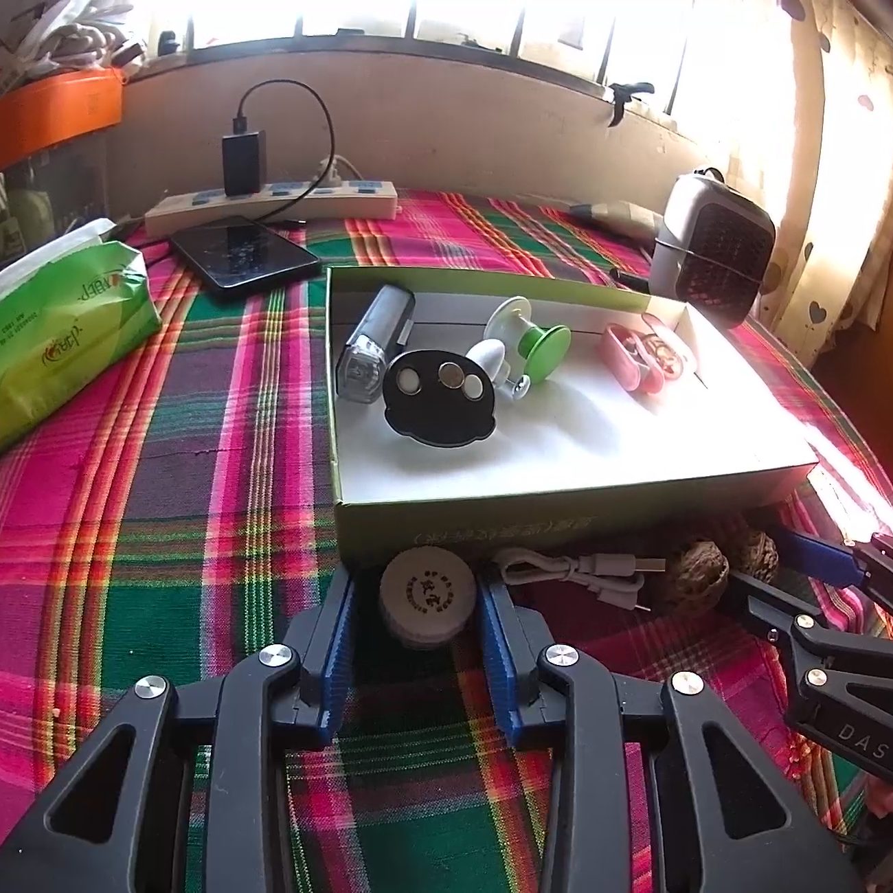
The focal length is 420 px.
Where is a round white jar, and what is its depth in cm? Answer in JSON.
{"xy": [428, 603], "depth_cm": 11.3}
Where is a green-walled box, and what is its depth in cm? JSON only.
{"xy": [452, 533], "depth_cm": 11.9}
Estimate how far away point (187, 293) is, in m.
0.24
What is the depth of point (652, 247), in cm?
43.2
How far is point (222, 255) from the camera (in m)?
0.26
